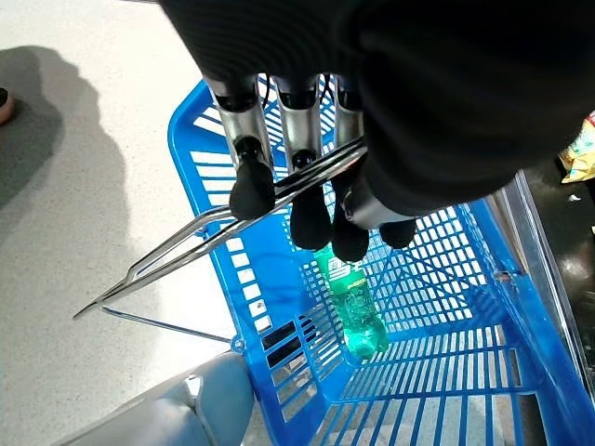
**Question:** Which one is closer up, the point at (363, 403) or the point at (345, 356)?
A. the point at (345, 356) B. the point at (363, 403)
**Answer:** B

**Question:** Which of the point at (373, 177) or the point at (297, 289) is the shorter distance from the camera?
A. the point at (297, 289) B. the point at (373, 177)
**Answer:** B

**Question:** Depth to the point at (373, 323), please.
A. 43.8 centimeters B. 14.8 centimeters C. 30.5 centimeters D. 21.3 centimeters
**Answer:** A

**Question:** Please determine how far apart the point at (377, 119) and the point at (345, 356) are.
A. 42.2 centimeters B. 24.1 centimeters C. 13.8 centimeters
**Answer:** A

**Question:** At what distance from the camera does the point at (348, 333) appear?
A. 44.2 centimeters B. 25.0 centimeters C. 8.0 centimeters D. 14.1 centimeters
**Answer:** A

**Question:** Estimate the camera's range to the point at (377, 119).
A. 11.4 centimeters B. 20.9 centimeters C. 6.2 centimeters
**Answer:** C

